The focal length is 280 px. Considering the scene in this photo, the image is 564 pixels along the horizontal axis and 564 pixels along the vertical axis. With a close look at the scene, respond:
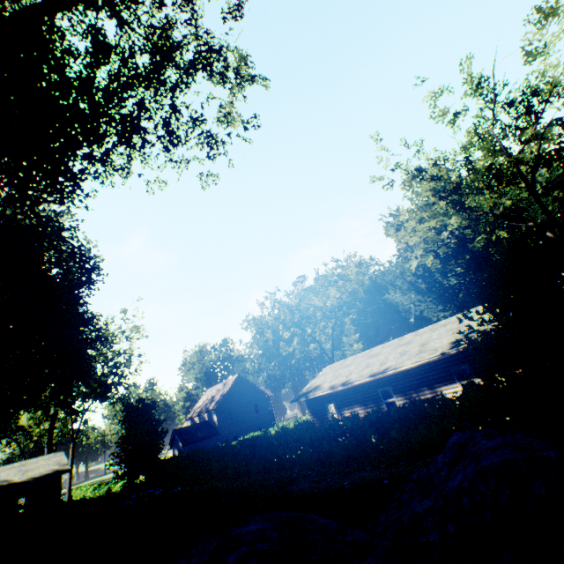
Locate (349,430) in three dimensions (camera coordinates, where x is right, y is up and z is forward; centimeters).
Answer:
(242, -532, 1011)

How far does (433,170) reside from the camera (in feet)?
80.6

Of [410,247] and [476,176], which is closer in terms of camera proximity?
[476,176]

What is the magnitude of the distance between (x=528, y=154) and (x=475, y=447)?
1054 inches

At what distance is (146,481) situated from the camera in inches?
851

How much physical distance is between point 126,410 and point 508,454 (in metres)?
26.9

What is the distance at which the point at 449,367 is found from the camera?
53.5 ft

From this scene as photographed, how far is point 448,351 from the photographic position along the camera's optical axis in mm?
15344

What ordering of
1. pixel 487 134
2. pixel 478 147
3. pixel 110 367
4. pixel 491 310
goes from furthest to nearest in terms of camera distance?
pixel 110 367
pixel 478 147
pixel 487 134
pixel 491 310

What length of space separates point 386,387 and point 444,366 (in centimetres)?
410

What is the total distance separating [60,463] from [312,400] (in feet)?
88.8

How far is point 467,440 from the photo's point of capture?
4.17 m

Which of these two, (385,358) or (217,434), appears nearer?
(385,358)

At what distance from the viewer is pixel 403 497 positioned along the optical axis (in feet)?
12.6

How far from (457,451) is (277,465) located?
10.8m

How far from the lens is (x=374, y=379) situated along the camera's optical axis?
1962 centimetres

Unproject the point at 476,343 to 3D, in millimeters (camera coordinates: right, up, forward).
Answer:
(3273, -1032, 4750)

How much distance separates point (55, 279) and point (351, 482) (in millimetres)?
25885

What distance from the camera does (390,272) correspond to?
192 ft

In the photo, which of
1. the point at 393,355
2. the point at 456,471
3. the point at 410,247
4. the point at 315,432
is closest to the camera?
the point at 456,471

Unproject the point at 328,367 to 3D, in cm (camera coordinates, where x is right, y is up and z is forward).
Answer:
(458, -850, 2789)

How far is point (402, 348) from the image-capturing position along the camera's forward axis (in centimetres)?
2041

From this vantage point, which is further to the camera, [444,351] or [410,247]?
[410,247]
